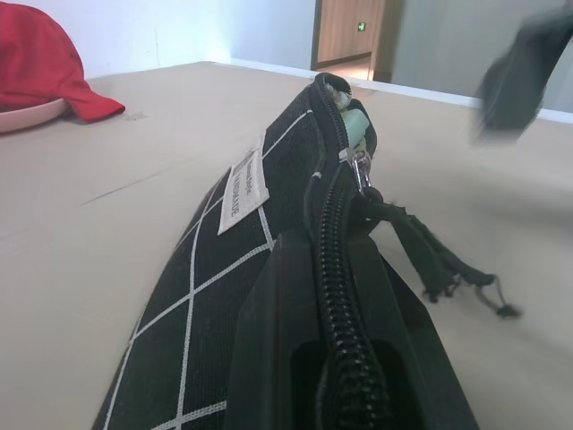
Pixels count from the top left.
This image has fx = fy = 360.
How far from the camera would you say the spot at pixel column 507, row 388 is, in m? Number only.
0.145
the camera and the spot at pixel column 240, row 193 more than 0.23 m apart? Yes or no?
No.
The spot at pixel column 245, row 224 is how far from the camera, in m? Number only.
0.134
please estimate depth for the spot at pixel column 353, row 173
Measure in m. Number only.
0.102
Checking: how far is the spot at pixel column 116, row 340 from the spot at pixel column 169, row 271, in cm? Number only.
3.7
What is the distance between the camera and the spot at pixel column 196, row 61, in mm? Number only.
822
